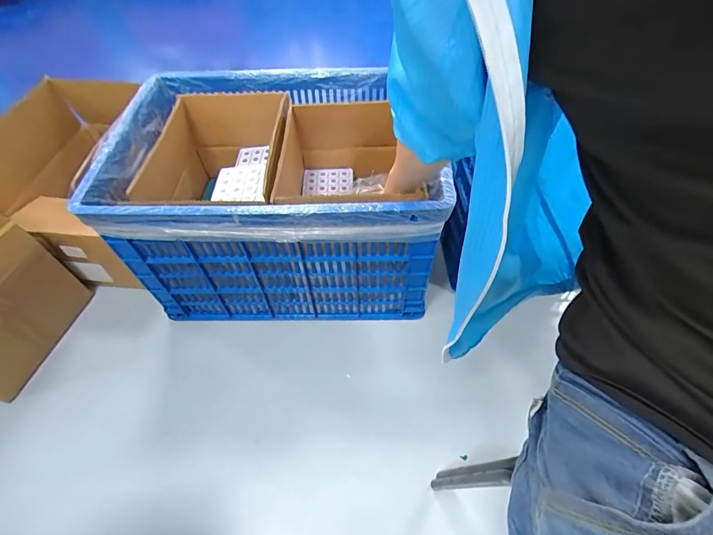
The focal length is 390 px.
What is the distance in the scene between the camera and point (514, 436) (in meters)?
0.942

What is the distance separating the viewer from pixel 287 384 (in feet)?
3.327

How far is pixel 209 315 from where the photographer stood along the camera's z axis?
101.4cm

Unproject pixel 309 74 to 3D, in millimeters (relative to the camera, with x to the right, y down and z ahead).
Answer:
(-114, -474, 947)

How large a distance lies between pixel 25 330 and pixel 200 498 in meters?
0.589

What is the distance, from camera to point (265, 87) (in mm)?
969

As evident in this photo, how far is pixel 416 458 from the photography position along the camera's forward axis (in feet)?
3.086

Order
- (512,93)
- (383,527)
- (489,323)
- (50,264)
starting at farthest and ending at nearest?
(50,264) > (383,527) > (489,323) > (512,93)

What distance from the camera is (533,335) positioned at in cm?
105.5

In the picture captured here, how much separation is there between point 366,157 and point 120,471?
0.923 metres

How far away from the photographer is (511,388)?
1.006 m

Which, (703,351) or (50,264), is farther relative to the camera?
(50,264)

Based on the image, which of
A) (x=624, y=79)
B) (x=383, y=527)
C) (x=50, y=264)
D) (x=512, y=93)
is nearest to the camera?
(x=624, y=79)

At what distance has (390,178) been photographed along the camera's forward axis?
0.676 meters

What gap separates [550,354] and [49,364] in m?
1.277

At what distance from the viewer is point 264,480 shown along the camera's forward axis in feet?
2.900

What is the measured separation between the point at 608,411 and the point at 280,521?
0.818m

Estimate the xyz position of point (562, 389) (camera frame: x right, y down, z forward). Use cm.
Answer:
(14.7, 8.7, 27.6)

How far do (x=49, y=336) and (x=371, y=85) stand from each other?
1.051m

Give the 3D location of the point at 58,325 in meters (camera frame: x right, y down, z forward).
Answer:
(-0.790, 0.153, 1.025)

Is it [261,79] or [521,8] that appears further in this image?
[261,79]

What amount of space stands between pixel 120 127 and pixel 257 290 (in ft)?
1.495

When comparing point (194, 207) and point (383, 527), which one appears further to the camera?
point (383, 527)
